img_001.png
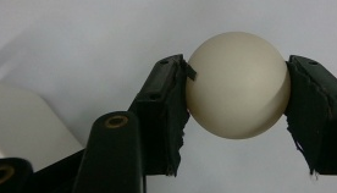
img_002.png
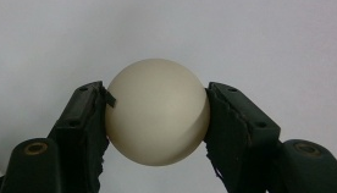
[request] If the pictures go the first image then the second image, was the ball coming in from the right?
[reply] yes
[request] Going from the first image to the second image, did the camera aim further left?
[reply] no
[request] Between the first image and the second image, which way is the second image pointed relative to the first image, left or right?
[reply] right
